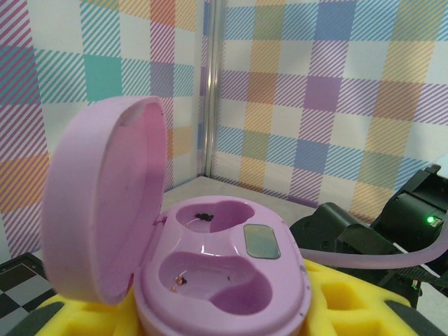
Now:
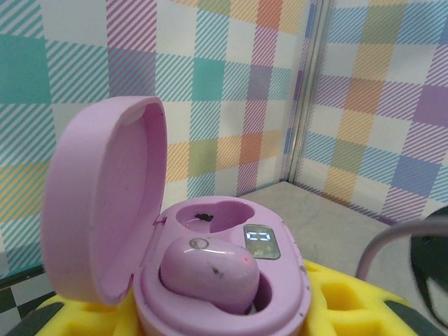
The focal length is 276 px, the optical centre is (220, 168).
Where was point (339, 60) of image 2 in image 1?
[237, 56]
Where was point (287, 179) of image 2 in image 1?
[204, 174]
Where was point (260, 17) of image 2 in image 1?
[154, 13]
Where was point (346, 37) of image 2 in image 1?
[241, 34]
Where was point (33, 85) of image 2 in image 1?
out of view
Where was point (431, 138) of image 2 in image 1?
[319, 121]
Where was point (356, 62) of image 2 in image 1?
[252, 57]
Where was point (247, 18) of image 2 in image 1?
[139, 13]
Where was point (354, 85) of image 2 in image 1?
[253, 79]
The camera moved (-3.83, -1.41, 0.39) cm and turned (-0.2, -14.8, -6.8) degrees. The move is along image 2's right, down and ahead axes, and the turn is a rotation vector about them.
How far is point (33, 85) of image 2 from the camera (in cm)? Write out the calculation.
Match in image 1: out of view, so can't triangulate
Estimated depth ≈ 38.8 cm
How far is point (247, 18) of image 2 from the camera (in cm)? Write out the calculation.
Match in image 1: (139, 13)
Lens distortion: small
With the camera's turn undone = (139, 13) rotated by (0.2, 14.8, 6.8) degrees = (230, 13)
Disparity in x = 230 - 247 = -17 px
Pixels from centre = 230 - 220 = 10 px
Depth = (focal length · move right - pixels from centre · move ahead) / disparity = (276 · (-3.83) - 10 · 0.39) / (-17) = (-1057.08 - 3.9) / (-17) = -1060.98 / (-17) = 62.4 cm
